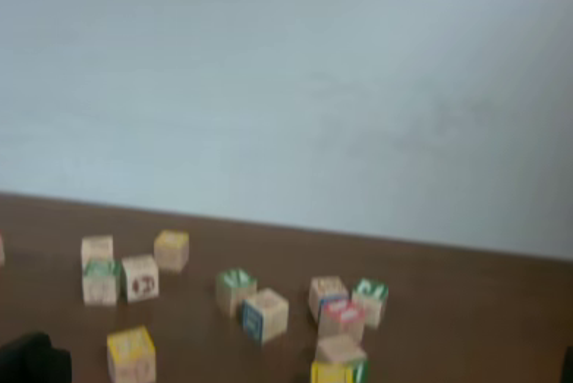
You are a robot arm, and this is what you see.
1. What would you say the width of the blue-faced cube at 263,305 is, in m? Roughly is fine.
0.04 m
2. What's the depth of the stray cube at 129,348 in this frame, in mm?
359 mm
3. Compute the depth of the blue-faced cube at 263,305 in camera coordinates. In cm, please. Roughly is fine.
42 cm
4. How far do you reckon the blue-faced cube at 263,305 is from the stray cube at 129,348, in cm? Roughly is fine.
12 cm
